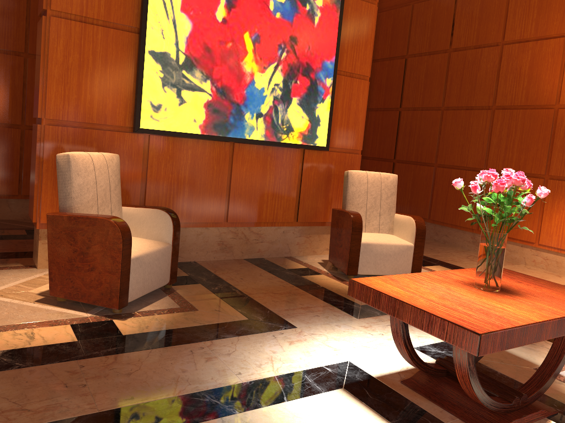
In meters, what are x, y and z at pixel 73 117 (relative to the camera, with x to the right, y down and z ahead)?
(-1.61, -0.58, 3.77)

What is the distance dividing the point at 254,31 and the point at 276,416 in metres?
3.38

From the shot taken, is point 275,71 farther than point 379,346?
Yes

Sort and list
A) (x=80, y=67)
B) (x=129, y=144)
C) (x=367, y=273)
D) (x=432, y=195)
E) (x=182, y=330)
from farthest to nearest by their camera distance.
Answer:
(x=432, y=195) > (x=367, y=273) > (x=129, y=144) > (x=80, y=67) > (x=182, y=330)

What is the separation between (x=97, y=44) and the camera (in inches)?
150

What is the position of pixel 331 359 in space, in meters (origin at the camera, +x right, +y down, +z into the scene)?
(0.27, 0.92, 2.68)

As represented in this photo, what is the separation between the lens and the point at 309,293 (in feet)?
12.6

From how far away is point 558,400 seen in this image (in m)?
2.45

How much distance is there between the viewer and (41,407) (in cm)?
196

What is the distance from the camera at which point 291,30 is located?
4628 mm

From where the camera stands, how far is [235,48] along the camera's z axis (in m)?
4.35

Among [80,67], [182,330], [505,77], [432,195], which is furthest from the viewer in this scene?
[432,195]

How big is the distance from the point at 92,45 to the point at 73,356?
2414 millimetres

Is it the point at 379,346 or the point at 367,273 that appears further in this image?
the point at 367,273

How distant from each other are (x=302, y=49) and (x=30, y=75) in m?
3.12

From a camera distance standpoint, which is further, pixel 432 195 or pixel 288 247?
pixel 432 195

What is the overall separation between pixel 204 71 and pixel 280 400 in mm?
2911

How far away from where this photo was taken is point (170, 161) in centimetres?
423

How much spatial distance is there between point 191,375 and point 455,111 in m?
5.53

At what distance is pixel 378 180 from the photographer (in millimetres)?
4825

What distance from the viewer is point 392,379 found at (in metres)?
2.51

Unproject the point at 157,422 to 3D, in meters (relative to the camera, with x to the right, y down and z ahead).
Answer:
(-0.50, 0.91, 1.94)

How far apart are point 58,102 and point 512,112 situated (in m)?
5.06
